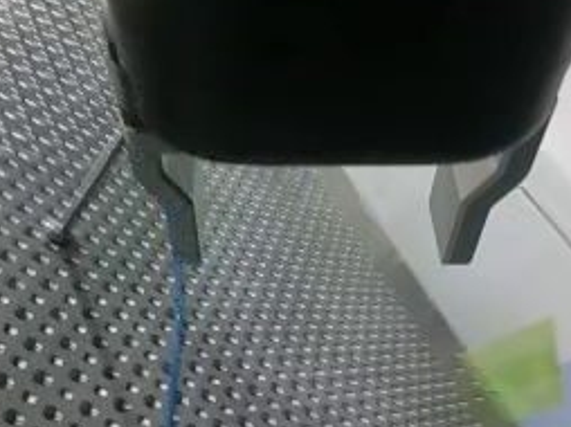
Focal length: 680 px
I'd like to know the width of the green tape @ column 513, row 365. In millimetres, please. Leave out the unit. 69
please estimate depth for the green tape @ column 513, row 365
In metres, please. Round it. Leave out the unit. 0.65
